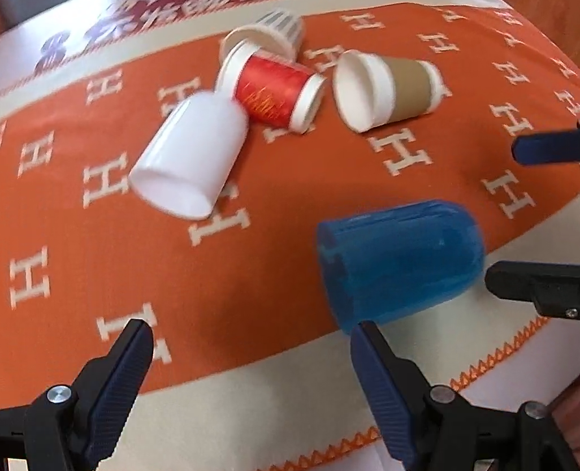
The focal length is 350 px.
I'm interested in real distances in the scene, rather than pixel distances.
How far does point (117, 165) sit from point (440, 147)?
0.307 m

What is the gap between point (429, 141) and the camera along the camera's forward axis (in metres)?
0.310

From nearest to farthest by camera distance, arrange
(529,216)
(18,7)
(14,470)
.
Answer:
1. (14,470)
2. (529,216)
3. (18,7)

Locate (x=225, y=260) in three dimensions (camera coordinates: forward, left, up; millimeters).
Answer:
(252, 47, -18)

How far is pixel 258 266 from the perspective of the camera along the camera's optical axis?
0.824 ft

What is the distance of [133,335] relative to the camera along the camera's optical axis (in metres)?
0.101

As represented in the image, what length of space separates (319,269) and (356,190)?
0.078 m

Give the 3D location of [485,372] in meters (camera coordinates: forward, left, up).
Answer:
(0.216, -0.149, -0.102)

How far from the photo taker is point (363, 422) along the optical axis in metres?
0.203

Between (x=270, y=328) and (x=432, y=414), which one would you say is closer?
(x=432, y=414)

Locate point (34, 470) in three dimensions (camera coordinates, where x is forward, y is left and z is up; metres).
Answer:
(0.044, 0.050, -0.049)

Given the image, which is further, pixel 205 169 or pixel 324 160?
pixel 324 160

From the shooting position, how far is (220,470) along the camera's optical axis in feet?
0.607

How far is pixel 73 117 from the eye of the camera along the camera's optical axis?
0.323 metres

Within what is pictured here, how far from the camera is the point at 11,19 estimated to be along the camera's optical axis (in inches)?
18.64

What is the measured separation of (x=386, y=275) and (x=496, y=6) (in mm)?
686

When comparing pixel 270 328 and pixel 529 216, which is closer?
pixel 270 328

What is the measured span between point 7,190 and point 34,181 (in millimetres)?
40

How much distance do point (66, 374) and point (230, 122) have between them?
23.4 cm

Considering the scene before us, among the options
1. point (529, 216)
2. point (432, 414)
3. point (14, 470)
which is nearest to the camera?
point (432, 414)

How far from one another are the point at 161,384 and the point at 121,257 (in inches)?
4.13

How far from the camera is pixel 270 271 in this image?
0.249 m

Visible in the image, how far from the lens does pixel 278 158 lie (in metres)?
0.295
